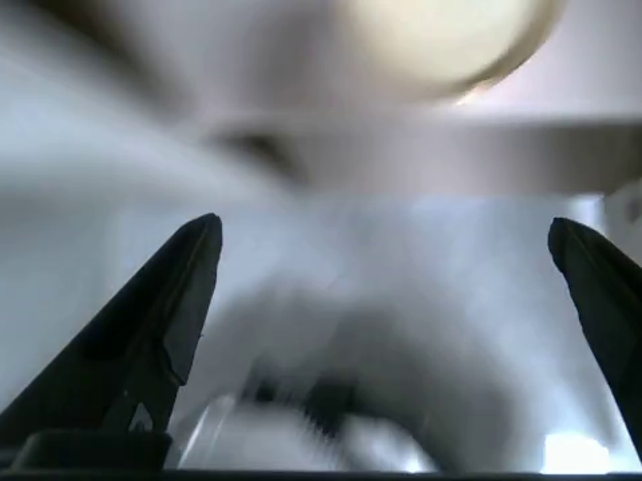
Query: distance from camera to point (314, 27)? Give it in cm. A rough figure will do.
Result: Roughly 35cm.
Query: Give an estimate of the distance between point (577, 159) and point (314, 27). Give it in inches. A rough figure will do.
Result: Somewhere around 16in.
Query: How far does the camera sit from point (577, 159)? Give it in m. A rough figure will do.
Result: It's 0.55m away.
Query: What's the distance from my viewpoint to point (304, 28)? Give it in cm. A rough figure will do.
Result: Close to 36cm.
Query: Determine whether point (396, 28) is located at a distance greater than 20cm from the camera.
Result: yes
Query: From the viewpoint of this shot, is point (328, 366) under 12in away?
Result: no
